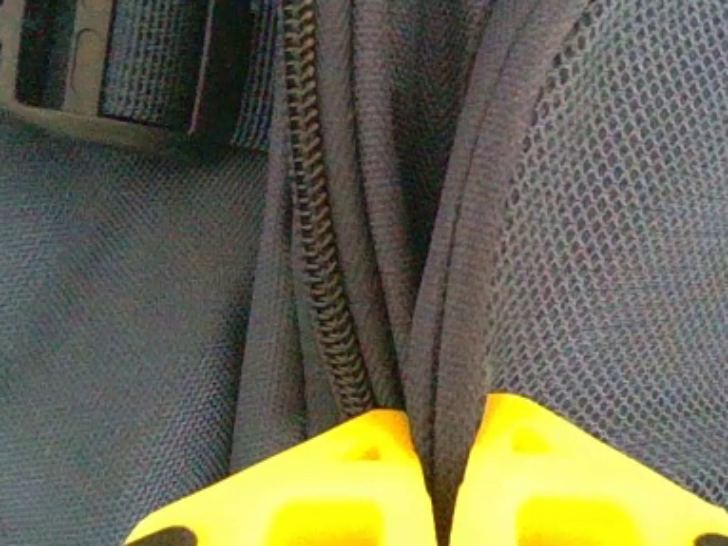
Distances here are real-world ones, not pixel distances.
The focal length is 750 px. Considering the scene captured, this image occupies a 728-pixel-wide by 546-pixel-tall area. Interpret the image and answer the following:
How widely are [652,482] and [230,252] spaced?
71 millimetres

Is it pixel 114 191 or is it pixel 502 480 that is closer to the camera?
pixel 502 480

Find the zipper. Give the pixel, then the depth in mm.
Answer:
(310, 147), 93 mm

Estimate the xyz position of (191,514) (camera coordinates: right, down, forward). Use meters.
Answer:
(-0.015, 0.021, 0.069)

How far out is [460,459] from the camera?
0.078 metres

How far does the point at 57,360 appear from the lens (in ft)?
0.406

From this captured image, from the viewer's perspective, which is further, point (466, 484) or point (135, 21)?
point (135, 21)

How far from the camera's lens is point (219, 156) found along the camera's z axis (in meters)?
0.117

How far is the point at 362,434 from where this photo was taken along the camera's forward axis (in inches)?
3.29

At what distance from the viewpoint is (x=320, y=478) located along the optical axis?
2.95 inches

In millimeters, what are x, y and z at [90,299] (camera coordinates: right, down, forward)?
(-43, 4, 123)

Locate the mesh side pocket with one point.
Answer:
[725, 242]

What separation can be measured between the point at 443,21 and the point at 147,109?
0.044 meters

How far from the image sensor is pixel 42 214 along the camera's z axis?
0.394 feet

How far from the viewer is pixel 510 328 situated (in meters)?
0.093

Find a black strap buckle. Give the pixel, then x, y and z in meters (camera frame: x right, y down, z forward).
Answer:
(69, 4), at (-0.041, -0.037, 0.105)

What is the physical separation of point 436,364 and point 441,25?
0.044 metres

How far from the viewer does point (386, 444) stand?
3.23 inches
